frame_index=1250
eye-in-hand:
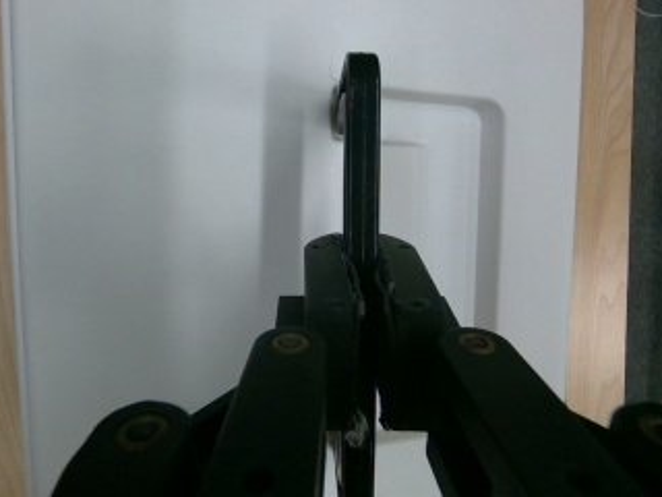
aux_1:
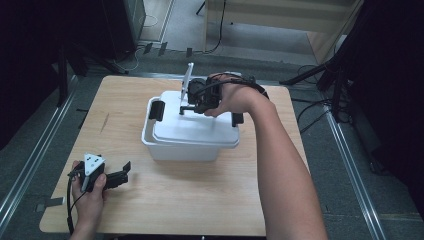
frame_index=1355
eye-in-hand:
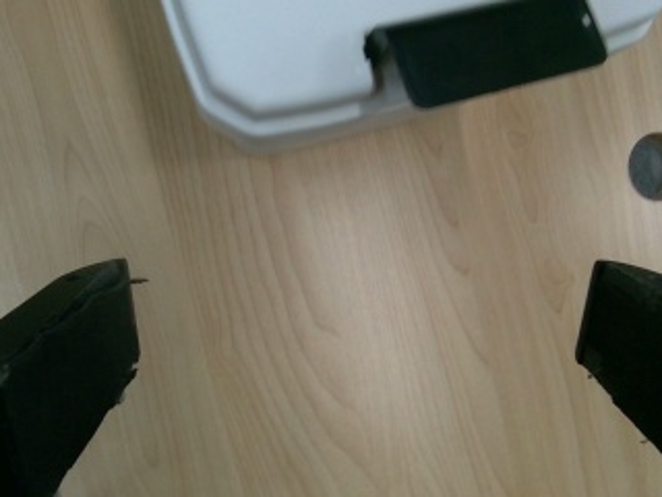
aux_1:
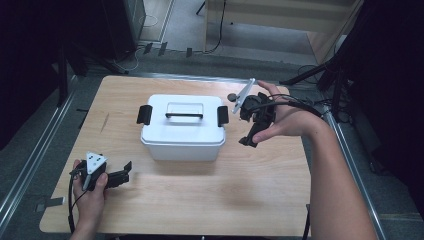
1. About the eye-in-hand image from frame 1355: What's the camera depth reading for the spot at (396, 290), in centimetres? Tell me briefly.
Around 29.8cm.
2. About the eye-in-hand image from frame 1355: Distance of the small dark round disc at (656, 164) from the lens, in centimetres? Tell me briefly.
Close to 33.2cm.
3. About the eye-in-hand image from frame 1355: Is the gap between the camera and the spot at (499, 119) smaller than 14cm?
no
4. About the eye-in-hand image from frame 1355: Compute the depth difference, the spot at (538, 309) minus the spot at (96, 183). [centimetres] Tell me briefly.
Something like 5.6cm.
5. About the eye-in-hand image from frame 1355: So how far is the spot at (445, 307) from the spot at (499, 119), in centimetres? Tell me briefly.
About 13.2cm.
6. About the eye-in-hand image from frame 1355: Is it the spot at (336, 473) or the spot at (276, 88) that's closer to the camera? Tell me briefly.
Going with the spot at (276, 88).
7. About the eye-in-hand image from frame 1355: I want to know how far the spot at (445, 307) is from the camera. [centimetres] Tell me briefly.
Depth: 30.5cm.
